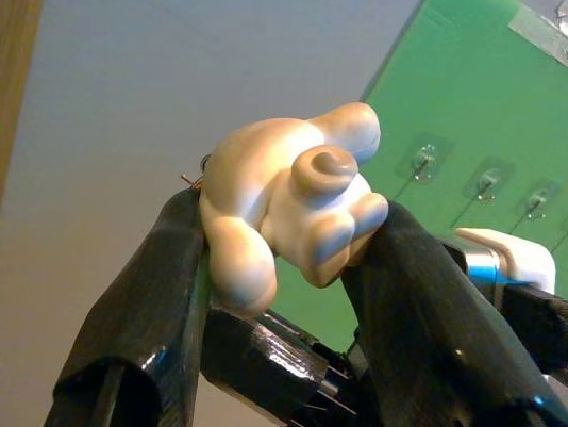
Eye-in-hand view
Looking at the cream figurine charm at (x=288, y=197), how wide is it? roughly 3.4 cm
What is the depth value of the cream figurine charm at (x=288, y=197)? roughly 8.0 cm
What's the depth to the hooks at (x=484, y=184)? roughly 46.6 cm
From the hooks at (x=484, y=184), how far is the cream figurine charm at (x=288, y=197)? roughly 46.3 cm
